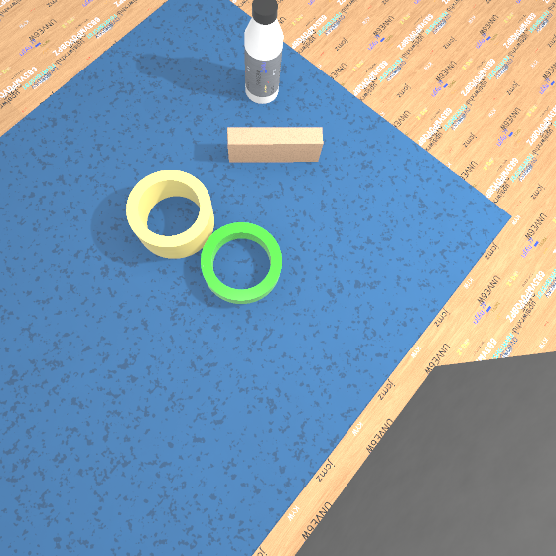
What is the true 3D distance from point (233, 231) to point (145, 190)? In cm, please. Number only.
12.1
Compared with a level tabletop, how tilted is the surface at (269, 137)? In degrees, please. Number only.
0
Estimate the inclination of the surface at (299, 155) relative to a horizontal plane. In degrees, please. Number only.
90
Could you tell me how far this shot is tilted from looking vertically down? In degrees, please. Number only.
15
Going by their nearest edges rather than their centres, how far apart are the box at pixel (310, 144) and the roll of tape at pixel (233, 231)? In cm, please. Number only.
10.0
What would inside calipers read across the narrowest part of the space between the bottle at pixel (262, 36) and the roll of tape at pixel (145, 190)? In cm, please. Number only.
16.5
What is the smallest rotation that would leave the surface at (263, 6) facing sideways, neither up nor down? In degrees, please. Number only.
90
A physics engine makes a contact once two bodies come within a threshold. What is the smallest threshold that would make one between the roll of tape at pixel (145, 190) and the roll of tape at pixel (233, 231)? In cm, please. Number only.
0.5
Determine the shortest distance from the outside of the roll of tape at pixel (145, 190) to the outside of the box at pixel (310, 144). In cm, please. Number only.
6.3
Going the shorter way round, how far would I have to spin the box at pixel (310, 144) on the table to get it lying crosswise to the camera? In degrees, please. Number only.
2
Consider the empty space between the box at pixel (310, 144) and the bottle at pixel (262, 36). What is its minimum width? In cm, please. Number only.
7.1
